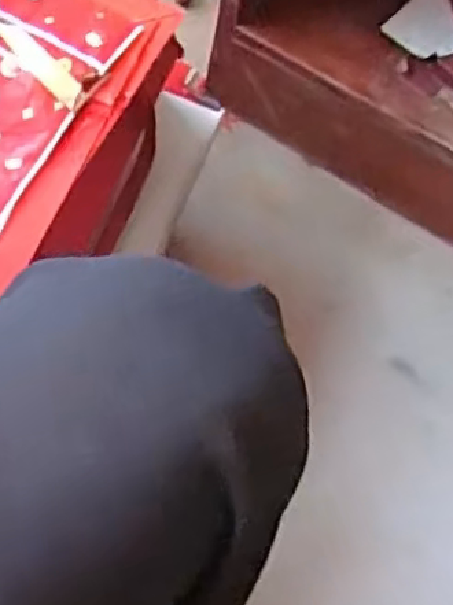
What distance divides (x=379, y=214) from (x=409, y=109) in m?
0.096

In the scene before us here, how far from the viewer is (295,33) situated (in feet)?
2.212

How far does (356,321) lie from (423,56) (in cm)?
21.5

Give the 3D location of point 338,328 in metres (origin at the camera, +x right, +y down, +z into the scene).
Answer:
(0.088, 0.019, 0.718)

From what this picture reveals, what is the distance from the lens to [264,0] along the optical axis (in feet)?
2.146

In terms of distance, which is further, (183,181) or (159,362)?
(183,181)

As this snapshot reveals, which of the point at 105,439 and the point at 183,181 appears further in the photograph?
the point at 183,181

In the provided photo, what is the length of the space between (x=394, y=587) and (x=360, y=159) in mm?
328

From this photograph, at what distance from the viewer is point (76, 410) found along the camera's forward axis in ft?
0.727

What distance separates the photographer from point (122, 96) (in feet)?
1.753

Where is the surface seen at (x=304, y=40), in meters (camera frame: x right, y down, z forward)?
(0.060, -0.205, 0.675)

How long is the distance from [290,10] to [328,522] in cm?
39.0

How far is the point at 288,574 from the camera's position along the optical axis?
0.660 meters

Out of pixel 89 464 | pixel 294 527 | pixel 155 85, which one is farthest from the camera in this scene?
pixel 294 527

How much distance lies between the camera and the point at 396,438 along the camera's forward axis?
0.720 m

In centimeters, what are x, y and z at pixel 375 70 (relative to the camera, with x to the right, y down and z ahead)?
(11.5, -18.1, 67.9)

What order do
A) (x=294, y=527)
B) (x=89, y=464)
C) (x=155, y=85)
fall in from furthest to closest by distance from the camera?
(x=294, y=527) → (x=155, y=85) → (x=89, y=464)

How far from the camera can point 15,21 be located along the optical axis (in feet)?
1.738

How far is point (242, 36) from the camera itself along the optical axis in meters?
0.664

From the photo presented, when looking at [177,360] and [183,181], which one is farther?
[183,181]

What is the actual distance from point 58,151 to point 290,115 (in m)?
0.269

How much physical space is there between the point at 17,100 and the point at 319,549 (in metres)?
0.394

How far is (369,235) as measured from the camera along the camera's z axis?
727 mm
